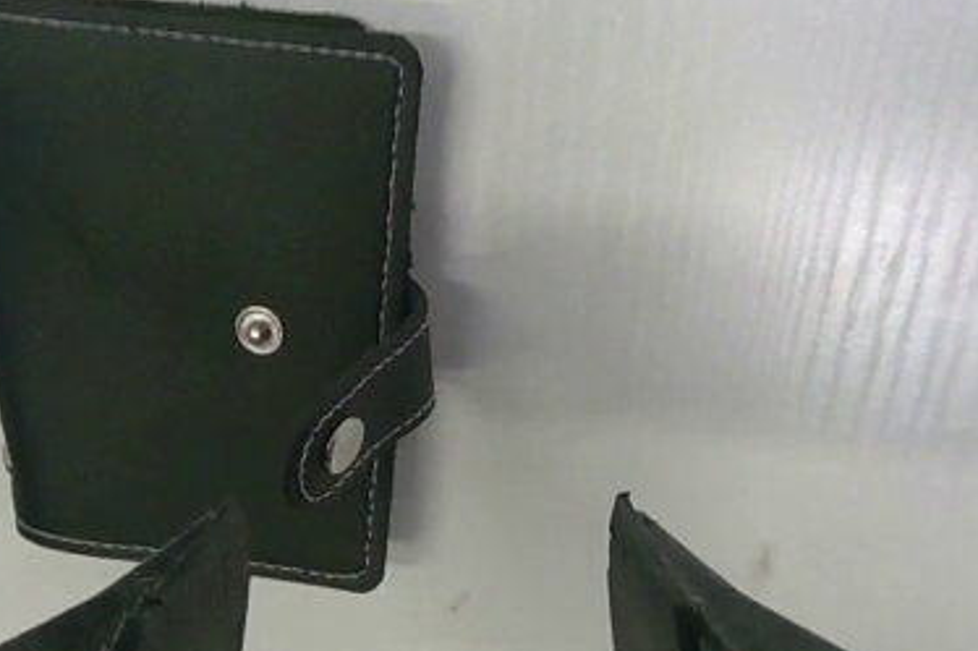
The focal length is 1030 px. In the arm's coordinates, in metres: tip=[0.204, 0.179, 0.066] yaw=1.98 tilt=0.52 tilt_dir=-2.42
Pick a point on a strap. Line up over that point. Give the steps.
Strap: pixel (383, 398)
Where the gripper would land: (480, 409)
Error right in the picture ~ -0.013 m
Error up in the picture ~ 0.011 m
Picture right, in the arm's axes = (cos(yaw), sin(yaw)) = (cos(1.98), sin(1.98)) = (-0.398, 0.917)
Picture up, in the arm's axes = (-sin(yaw), cos(yaw)) = (-0.917, -0.398)
Move = error right * picture right + error up * picture up = -0.013 * (-0.398, 0.917) + 0.011 * (-0.917, -0.398) = (-0.005, -0.016) m
New position = tip + move = (0.204, 0.179) + (-0.005, -0.016) = (0.199, 0.163) m
Length of the move = sqrt((-0.005)**2 + (-0.016)**2) = 0.017 m
Lined up before the move (within 0.02 m)? 0.017 < 0.02, so yes
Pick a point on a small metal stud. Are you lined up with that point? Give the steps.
Small metal stud: pixel (260, 330)
Where the gripper would land: (480, 409)
Error right in the picture ~ -0.038 m
Error up in the picture ~ 0.019 m
Picture right, in the arm's axes = (cos(yaw), sin(yaw)) = (cos(1.98), sin(1.98)) = (-0.398, 0.917)
Picture up, in the arm's axes = (-sin(yaw), cos(yaw)) = (-0.917, -0.398)
Move = error right * picture right + error up * picture up = -0.038 * (-0.398, 0.917) + 0.019 * (-0.917, -0.398) = (-0.002, -0.042) m
New position = tip + move = (0.204, 0.179) + (-0.002, -0.042) = (0.202, 0.137) m
Length of the move = sqrt((-0.002)**2 + (-0.042)**2) = 0.042 m
Lined up (within 0.02 m)? 0.042 >= 0.02, so no
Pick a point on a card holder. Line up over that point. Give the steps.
Card holder: pixel (194, 168)
Where the gripper would land: (480, 409)
Error right in the picture ~ -0.046 m
Error up in the picture ~ 0.047 m
Picture right, in the arm's axes = (cos(yaw), sin(yaw)) = (cos(1.98), sin(1.98)) = (-0.398, 0.917)
Picture up, in the arm's axes = (-sin(yaw), cos(yaw)) = (-0.917, -0.398)
Move = error right * picture right + error up * picture up = -0.046 * (-0.398, 0.917) + 0.047 * (-0.917, -0.398) = (-0.025, -0.061) m
New position = tip + move = (0.204, 0.179) + (-0.025, -0.061) = (0.179, 0.118) m
Length of the move = sqrt((-0.025)**2 + (-0.061)**2) = 0.066 m
Lined up before the move (within 0.02 m)? 0.066 >= 0.02, so no
